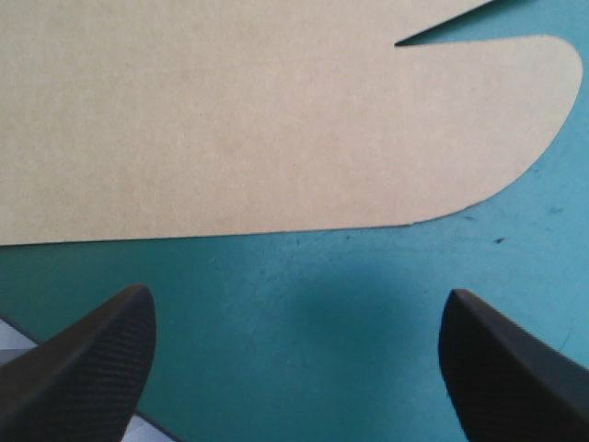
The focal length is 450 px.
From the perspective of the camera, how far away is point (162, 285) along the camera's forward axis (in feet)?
0.868

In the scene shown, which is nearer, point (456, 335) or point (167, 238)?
point (456, 335)

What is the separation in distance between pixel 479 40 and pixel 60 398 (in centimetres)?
26.0

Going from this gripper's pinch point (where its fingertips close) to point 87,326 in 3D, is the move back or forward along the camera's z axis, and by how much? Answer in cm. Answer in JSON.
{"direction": "back", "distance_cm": 2.8}

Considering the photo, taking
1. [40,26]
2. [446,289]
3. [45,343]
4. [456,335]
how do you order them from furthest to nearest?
[40,26] → [446,289] → [456,335] → [45,343]

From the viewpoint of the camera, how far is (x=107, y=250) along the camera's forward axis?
0.272 metres

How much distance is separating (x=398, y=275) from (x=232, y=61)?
6.25 inches

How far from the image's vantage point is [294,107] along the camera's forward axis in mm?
267

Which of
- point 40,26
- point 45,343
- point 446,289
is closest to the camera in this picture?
point 45,343

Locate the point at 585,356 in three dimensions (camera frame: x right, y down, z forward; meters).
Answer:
(0.148, 0.080, 0.232)

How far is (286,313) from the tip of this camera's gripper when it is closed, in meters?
0.135

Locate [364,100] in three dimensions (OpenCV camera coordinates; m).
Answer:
(0.041, -0.057, 0.261)

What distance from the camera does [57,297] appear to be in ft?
0.895

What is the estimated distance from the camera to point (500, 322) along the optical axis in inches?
3.92

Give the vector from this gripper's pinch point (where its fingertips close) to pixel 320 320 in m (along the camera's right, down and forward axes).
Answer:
(0.014, 0.035, 0.128)

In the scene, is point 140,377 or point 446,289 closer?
point 140,377

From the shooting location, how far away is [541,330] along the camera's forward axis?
23.6 cm

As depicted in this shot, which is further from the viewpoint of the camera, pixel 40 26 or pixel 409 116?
pixel 40 26

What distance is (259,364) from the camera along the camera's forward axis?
252 millimetres

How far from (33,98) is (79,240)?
9.7cm

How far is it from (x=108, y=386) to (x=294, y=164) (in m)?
0.181

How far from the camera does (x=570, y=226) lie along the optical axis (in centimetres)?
24.0

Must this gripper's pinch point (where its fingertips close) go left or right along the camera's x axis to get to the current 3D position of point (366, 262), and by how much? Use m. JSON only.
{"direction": "right", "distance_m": 0.039}

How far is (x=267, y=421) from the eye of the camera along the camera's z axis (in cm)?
24.8

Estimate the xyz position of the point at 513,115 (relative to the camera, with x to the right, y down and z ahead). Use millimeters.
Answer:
(120, -46, 250)

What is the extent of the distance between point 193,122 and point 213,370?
0.144 meters

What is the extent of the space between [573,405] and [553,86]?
0.735 ft
